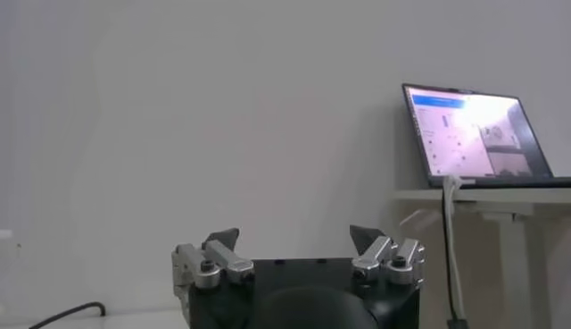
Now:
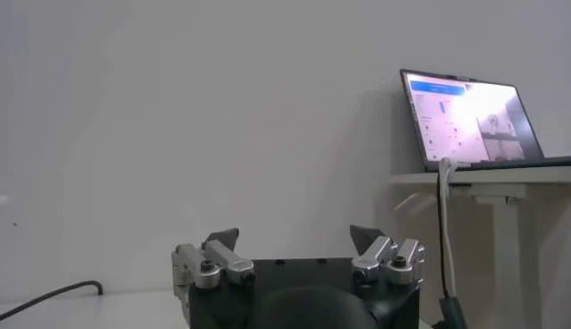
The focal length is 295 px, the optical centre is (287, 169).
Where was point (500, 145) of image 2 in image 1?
[504, 158]
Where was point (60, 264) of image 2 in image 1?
[63, 285]
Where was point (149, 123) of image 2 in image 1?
[153, 143]
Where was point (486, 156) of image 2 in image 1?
[491, 170]
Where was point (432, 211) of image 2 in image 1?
[437, 228]
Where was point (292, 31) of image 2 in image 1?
[293, 49]
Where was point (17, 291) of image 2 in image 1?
[20, 313]
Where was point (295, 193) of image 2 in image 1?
[299, 210]
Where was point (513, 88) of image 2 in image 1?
[516, 101]
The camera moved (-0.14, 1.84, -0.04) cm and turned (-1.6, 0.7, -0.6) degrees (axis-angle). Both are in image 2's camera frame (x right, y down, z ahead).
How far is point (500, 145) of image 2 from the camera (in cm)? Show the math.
Match in image 1: (504, 158)
Lens distortion: small
Corrected for the turn = (504, 158) rotated by (1.6, -0.7, 0.6) degrees = (499, 152)
Parallax in y = 152 - 145 = 7 px, too small to triangulate
Depth by eye ≈ 69.4 cm
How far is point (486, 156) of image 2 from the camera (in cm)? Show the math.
Match in image 1: (491, 170)
Lens distortion: small
Corrected for the turn = (491, 170) rotated by (1.6, -0.7, 0.6) degrees = (486, 164)
Parallax in y = 164 - 156 = 8 px, too small to triangulate
Depth by eye ≈ 66.6 cm
